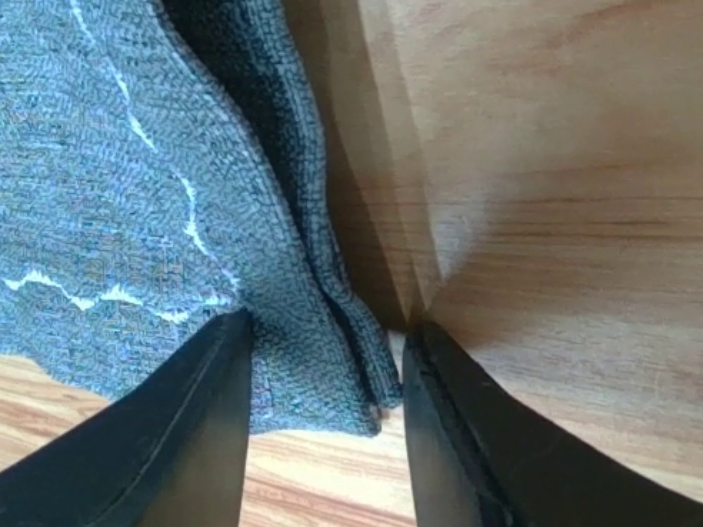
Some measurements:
Question: Give me the depth of the spot at (236, 62).
Answer: roughly 0.122 meters

Question: Give me the depth of the spot at (170, 152).
Answer: roughly 0.134 meters

Question: Give me the depth of the spot at (659, 113).
Answer: roughly 0.105 meters

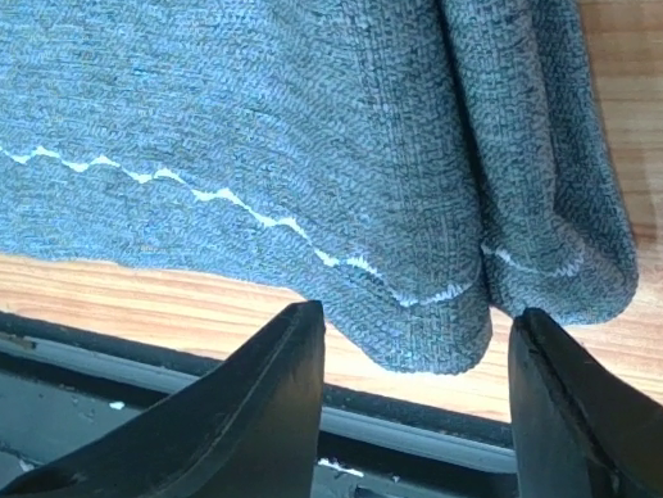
Question: Give me the depth of the spot at (232, 394).
Answer: roughly 0.102 meters

Question: Give me the depth of the spot at (599, 238).
Answer: roughly 0.146 meters

Question: Give me the depth of the spot at (496, 331).
Answer: roughly 0.191 meters

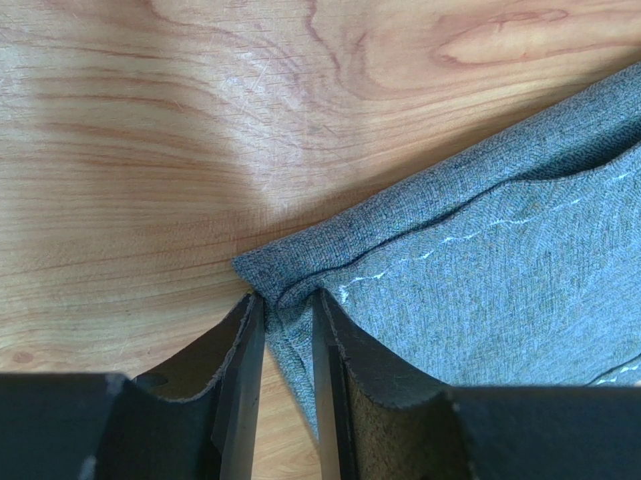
Question: Give me the depth of the spot at (448, 429).
Answer: roughly 0.033 meters

Question: Give me the depth of the spot at (382, 371).
Answer: roughly 0.081 meters

Question: Give me the depth of the spot at (292, 143).
Answer: roughly 0.128 meters

